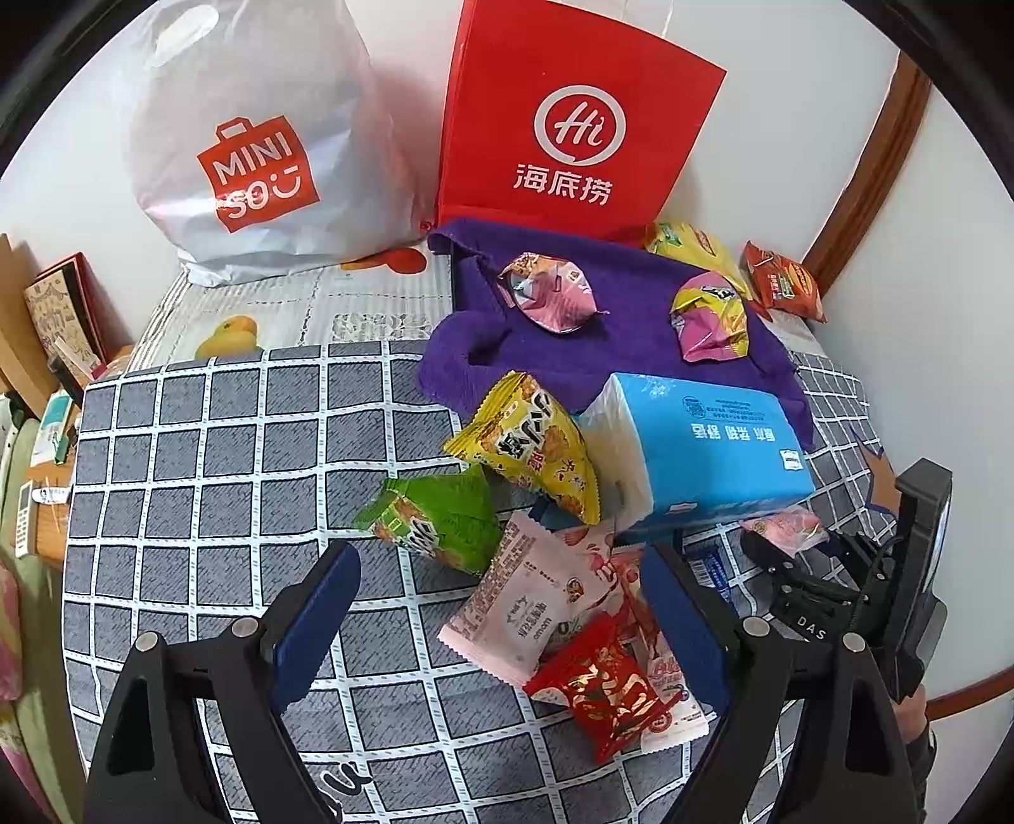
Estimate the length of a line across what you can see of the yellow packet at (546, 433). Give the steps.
Physical span: about 4.8 cm
Edges: (520, 485), (561, 406)
Span in pixels = sqrt((561 - 520)^2 + (485 - 406)^2) = 89 px
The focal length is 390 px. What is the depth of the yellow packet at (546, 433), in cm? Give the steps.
Distance = focal length * physical span / span in pixels = 390 * 4.8 / 89 = 21.0 cm
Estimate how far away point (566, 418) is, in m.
0.205
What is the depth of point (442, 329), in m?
0.239
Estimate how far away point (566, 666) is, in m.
0.158
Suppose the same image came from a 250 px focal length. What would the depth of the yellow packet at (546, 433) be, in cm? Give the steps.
Distance = focal length * physical span / span in pixels = 250 * 4.8 / 89 = 13.5 cm
